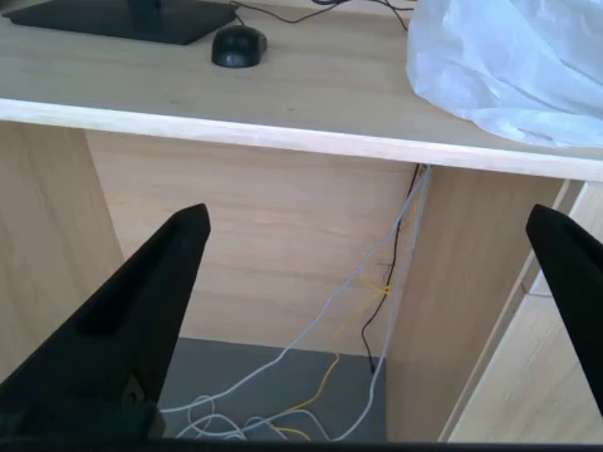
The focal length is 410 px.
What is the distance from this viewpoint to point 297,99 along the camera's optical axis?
36.2 cm

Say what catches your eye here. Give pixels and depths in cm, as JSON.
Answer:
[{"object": "bag", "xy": [581, 63], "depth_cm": 26.9}]

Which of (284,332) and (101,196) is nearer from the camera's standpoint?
(101,196)

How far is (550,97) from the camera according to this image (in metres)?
0.295

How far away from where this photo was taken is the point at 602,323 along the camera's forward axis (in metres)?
0.085

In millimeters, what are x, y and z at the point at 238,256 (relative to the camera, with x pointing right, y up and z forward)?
(-155, -76, 1021)

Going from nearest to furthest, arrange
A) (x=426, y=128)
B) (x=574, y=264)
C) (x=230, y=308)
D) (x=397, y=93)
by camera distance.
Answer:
1. (x=574, y=264)
2. (x=426, y=128)
3. (x=397, y=93)
4. (x=230, y=308)

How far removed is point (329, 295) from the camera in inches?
41.17

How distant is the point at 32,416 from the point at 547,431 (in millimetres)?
616

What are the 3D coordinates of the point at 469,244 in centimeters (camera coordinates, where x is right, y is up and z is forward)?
(22.7, -2.5, 53.7)

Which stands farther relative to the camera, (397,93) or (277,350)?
(277,350)

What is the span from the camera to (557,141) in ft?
0.989

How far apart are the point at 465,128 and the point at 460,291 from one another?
0.978 ft

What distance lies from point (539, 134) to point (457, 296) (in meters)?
0.314

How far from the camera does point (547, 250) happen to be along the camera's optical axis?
11.3cm

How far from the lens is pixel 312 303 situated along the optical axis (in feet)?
3.542

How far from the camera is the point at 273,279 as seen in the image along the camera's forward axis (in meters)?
1.047

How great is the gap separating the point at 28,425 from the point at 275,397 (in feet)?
3.608
